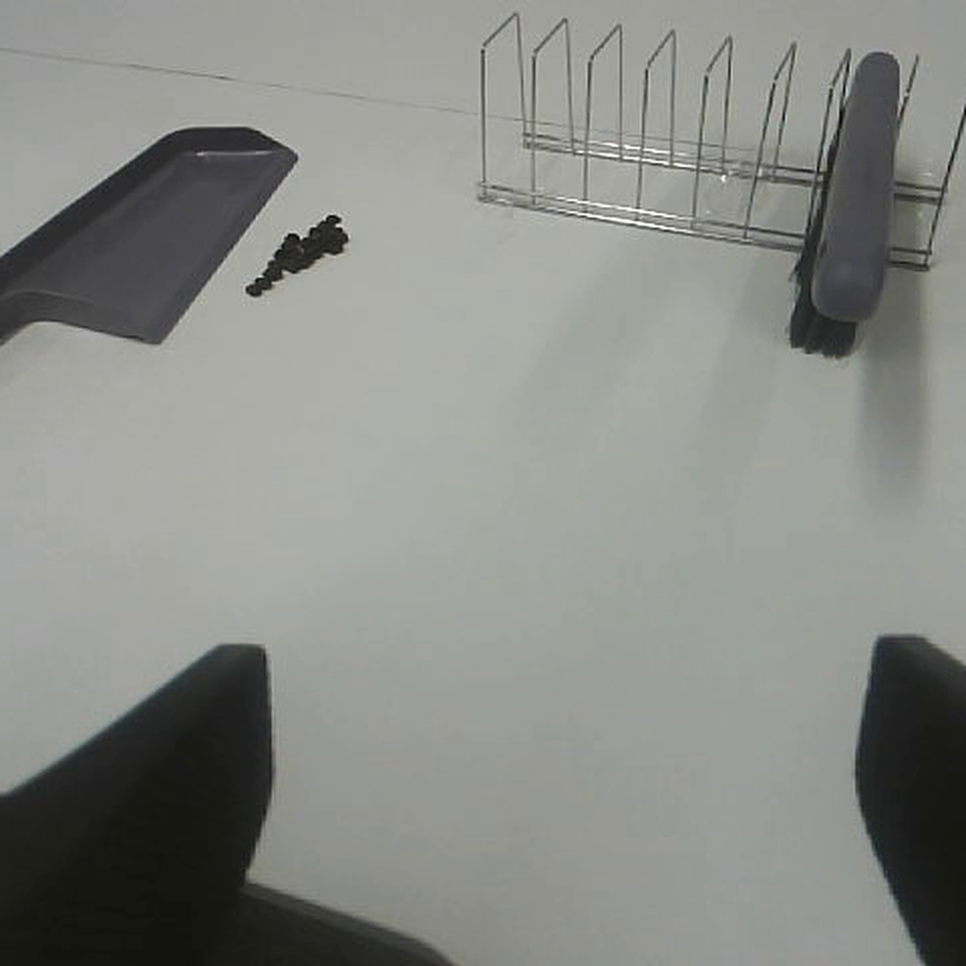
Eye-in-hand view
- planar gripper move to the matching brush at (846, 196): right 13.1 cm; up 1.8 cm
